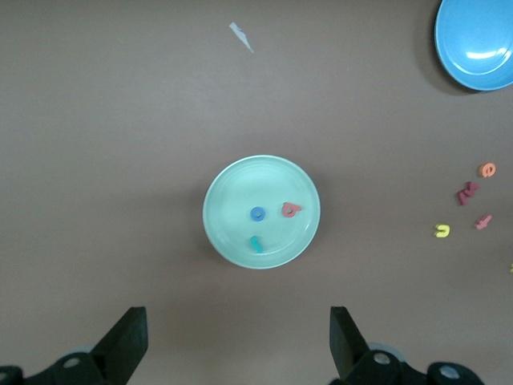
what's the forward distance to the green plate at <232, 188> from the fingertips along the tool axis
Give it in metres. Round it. 0.37 m
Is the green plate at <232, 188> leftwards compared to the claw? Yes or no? Yes
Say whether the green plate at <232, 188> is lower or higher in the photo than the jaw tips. Higher
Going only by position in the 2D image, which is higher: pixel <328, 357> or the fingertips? The fingertips
